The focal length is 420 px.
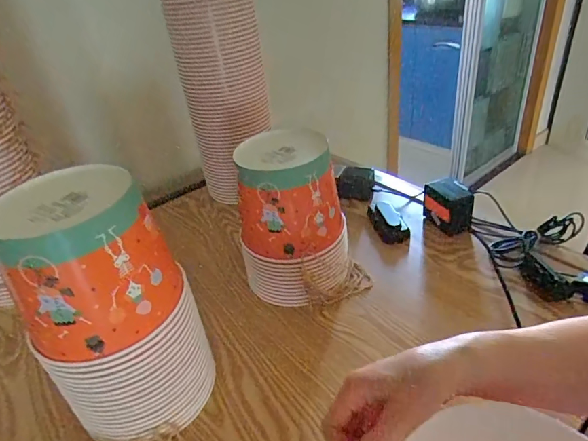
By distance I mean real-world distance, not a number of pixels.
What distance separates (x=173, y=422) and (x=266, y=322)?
0.616 ft

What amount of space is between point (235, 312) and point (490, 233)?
1.421ft

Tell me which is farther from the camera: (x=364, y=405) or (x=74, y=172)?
(x=74, y=172)

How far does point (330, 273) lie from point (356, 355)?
11.9 centimetres

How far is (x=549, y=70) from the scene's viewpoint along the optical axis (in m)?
2.198

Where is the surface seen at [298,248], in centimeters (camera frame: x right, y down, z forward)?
(0.6, 3.9, 57.2)

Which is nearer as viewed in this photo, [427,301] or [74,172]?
[74,172]

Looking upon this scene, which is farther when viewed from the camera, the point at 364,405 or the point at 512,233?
the point at 512,233

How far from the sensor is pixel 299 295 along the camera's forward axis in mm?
617

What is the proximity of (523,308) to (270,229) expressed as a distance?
371 millimetres

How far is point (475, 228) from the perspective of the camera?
0.700 meters

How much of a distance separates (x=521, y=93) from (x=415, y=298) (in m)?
1.946

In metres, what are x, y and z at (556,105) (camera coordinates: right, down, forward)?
(1.536, -0.674, 2.449)

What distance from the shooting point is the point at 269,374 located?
0.537m

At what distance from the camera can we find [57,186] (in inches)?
16.07

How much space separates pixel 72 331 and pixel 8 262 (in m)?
0.079

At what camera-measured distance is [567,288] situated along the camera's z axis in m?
0.572

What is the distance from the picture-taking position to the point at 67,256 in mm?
347

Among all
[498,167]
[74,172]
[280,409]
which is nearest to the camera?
[74,172]

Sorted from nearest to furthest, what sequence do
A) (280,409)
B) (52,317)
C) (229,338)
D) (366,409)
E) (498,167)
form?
1. (366,409)
2. (52,317)
3. (280,409)
4. (229,338)
5. (498,167)

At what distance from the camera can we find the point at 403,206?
802 mm

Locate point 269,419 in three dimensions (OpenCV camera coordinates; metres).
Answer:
(-0.029, 0.230, 0.483)

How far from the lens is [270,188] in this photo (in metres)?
0.528
